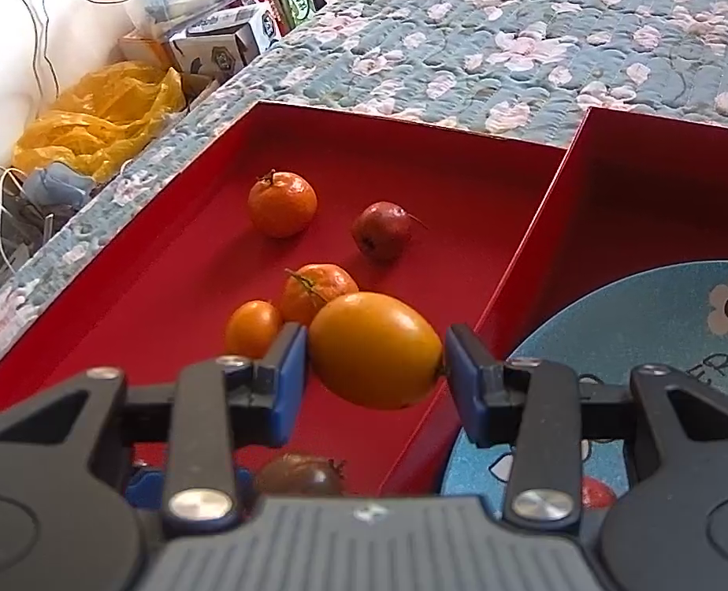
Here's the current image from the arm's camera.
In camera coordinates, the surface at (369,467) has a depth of 24 centimeters.
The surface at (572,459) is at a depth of 7 centimeters.
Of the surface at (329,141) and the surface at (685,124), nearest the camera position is the surface at (685,124).
